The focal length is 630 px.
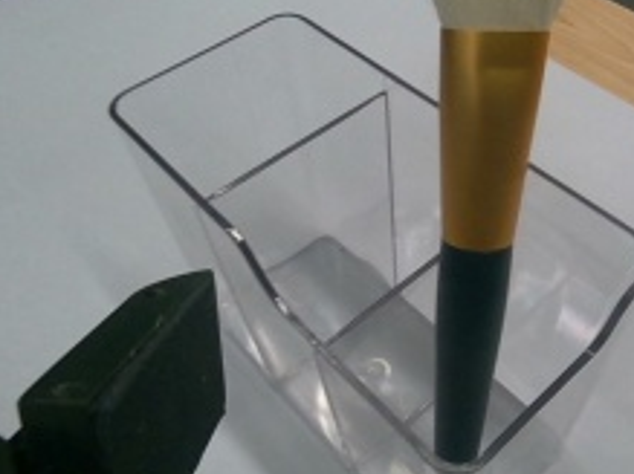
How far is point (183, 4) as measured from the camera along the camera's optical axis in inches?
15.47

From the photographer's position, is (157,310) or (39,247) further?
(39,247)

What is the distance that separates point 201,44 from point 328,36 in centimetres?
20.6

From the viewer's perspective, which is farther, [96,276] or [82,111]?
[82,111]

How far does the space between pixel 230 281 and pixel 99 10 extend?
28.9cm

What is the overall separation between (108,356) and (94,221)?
0.227 metres

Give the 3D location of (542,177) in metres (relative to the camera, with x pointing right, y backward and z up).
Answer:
(0.050, -0.136, 0.013)

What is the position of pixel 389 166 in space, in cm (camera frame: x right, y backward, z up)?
(2.2, -19.1, 2.1)

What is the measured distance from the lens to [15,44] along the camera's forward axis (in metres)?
0.383

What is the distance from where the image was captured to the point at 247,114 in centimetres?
19.9

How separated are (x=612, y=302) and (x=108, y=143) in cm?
25.5

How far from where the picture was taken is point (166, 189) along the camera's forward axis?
0.164 metres

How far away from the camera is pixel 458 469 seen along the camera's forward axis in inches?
4.35

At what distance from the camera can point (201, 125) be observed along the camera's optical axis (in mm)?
191

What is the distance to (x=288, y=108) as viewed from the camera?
0.678 feet

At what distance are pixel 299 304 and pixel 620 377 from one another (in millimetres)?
120

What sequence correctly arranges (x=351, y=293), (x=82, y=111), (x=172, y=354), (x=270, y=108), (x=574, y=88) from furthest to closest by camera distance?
(x=82, y=111), (x=574, y=88), (x=351, y=293), (x=270, y=108), (x=172, y=354)

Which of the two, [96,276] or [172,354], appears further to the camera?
[96,276]

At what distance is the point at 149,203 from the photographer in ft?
0.953

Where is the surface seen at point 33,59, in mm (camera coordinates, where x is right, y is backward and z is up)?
(-152, -372, 96)

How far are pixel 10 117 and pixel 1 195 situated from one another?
5.6cm

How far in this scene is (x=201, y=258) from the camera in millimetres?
187

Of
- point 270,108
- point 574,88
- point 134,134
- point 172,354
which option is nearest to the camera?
point 172,354
